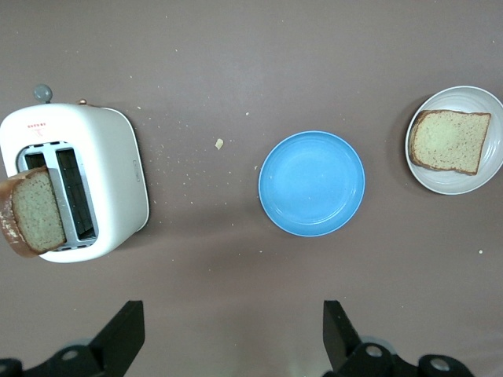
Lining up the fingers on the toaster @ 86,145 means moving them 213 mm to the left and 102 mm up.
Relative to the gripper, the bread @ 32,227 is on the left.
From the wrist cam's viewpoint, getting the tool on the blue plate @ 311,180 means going up.
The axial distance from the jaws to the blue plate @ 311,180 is 420 mm.
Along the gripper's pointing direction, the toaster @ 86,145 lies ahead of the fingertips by 249 mm.
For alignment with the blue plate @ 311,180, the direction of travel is right.
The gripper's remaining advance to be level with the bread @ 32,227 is 207 mm.
